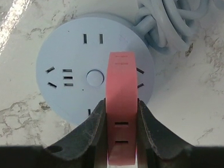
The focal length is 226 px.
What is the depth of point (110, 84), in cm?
12.0
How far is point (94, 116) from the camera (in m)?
0.12
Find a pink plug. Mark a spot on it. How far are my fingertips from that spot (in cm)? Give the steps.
Where the fingertips would meet: pixel (122, 107), depth ≈ 14.9 cm
Pink plug: pixel (121, 75), depth ≈ 12.3 cm
Forward = object depth - fingertip depth = 12.3 - 14.9 = -2.6 cm
Right of the fingertips ≈ 0.0 cm
Down from the fingertips ≈ -2.1 cm
Straight-line distance = √(forward² + right² + down²) = √((-2.6)² + 0.0² + (-2.1)²) = 3.3 cm
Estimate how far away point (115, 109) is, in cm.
12.1
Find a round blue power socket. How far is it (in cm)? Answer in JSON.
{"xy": [65, 61], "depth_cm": 18.3}
